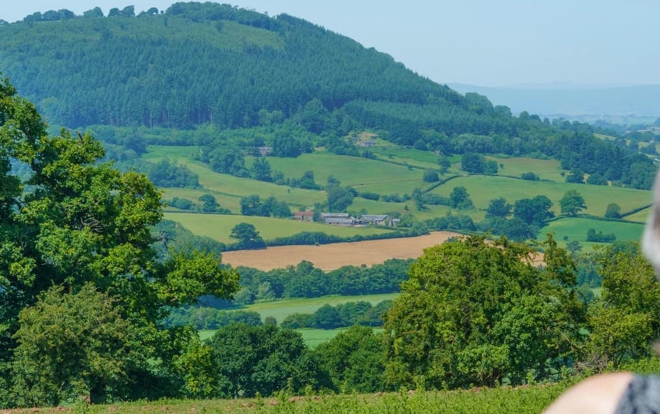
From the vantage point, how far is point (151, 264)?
34.1m

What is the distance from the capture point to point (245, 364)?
54.3m

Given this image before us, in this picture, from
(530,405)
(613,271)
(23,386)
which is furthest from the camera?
(613,271)

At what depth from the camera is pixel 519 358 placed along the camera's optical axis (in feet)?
109

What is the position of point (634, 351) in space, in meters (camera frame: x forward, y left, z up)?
(32.01, -9.31, -4.44)

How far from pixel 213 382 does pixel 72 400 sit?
6.81 meters

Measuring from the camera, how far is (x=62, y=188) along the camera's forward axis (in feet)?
111

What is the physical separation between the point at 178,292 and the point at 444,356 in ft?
29.3

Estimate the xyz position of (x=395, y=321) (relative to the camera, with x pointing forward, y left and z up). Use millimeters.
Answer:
(35637, -2213, -3907)

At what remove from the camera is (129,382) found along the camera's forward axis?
100 ft

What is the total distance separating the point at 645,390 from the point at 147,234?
3337 centimetres

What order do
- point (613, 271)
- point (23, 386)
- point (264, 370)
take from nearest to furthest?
point (23, 386)
point (613, 271)
point (264, 370)

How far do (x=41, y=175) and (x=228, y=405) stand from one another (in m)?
13.5

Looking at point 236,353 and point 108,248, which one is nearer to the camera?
point 108,248

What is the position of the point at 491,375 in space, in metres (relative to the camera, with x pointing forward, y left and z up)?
(33.15, -5.12, -5.35)

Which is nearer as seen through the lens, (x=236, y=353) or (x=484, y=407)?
(x=484, y=407)

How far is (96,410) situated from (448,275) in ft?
51.3

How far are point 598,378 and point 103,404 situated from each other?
84.8 ft

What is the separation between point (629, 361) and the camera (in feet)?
95.5

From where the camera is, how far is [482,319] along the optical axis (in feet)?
112

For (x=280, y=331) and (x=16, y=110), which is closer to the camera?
(x=16, y=110)

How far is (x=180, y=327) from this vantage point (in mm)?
33808

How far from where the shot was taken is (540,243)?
120ft
